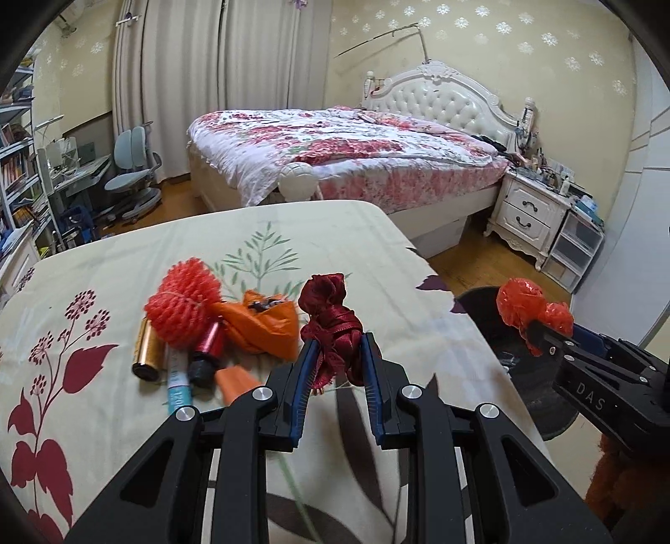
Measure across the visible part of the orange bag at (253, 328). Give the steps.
Physical size: about 4.5 cm
Endpoints: (250, 352), (259, 293)
Size in the image = sqrt((259 - 250)^2 + (352 - 293)^2) = 60 px
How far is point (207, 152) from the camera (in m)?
0.964
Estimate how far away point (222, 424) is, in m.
0.066
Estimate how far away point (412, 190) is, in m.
0.896
